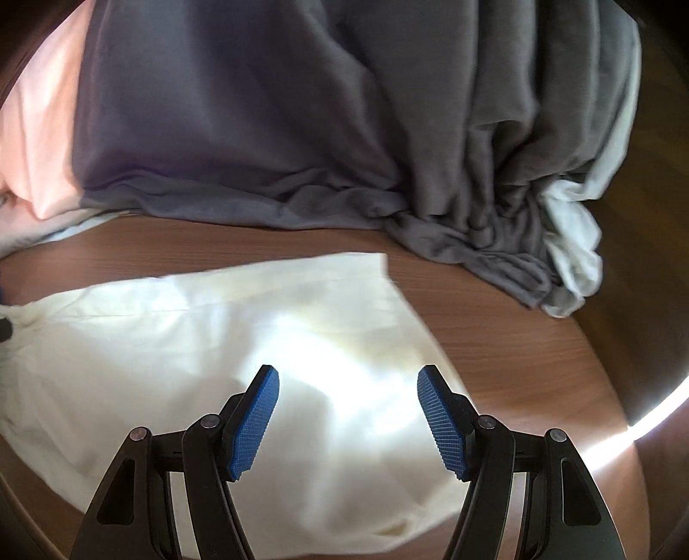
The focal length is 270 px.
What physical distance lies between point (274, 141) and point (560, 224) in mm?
381

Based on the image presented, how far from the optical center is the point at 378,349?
195 millimetres

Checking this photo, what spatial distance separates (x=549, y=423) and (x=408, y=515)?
15.9cm

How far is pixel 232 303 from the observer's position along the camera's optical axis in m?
0.196

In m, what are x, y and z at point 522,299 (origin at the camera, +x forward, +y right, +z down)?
(0.299, 0.233, 0.003)

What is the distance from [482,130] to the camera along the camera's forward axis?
0.646ft

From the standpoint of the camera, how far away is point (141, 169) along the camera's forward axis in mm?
263

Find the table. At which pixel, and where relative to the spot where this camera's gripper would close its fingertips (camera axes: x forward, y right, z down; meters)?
(516, 328), offset (0.130, 0.192, -0.001)

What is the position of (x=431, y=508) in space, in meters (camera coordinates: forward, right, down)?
(0.113, 0.049, 0.123)

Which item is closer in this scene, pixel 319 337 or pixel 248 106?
pixel 319 337

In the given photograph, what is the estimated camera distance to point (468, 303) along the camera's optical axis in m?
0.272

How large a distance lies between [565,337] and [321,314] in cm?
32.7

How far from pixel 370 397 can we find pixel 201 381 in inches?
4.27

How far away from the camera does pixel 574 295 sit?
26.4 cm

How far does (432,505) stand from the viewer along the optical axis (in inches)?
4.51

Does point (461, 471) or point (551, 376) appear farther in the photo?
point (551, 376)

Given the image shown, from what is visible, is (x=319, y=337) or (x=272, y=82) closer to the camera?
(x=319, y=337)

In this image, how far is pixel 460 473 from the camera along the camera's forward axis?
63 millimetres
